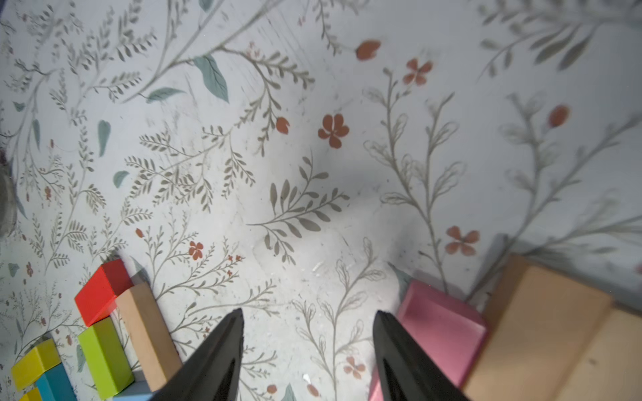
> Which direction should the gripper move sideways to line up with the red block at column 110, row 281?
Left.
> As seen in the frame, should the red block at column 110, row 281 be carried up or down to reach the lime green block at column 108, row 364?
Down.
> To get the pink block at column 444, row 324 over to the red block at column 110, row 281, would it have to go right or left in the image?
Left.
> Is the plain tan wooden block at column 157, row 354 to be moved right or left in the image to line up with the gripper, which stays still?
Right.
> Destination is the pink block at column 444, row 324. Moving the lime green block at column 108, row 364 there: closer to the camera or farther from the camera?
Closer.
